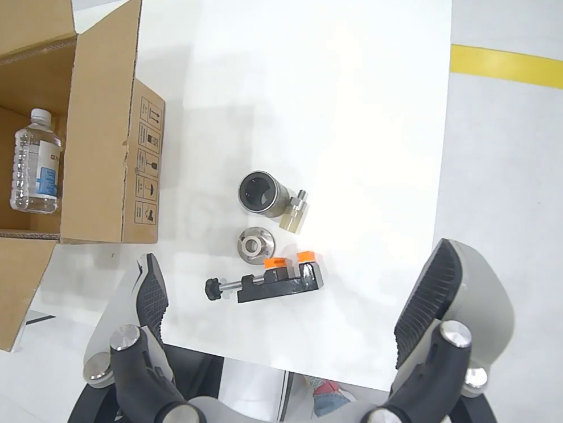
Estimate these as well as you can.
Query: Explaining to a person looking back at the camera: is the bottle @ (35, 164) on their right or left relative to the round metal flange @ (255, 244)? Return JSON.
Result: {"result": "right"}
Query: Counting items across the picture from one side, which side, left or right, should you count from for the bottle @ (35, 164) to be counted after the dark metal cylinder @ (262, 195)? Return JSON.
Result: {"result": "right"}
